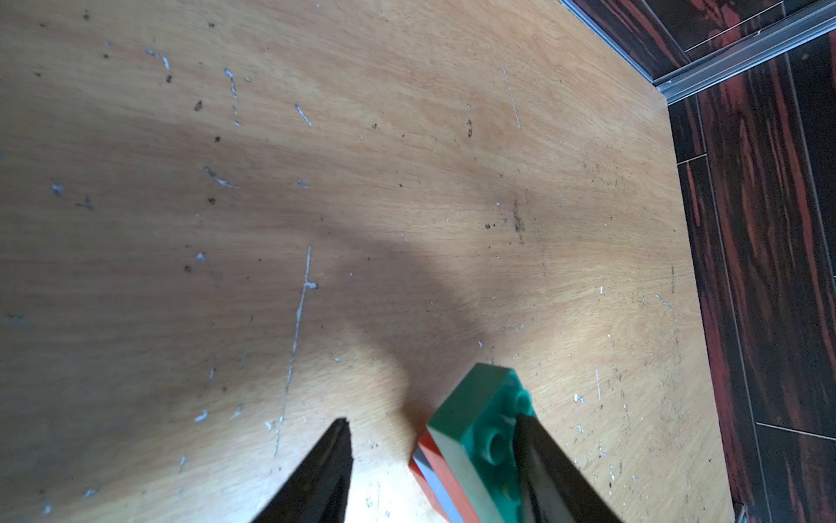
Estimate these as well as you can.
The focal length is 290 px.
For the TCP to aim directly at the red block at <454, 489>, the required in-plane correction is 1 cm to the right and 4 cm down.
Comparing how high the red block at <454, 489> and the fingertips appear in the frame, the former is lower.
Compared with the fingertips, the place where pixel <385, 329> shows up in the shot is higher.
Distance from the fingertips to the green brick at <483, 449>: 2 cm.
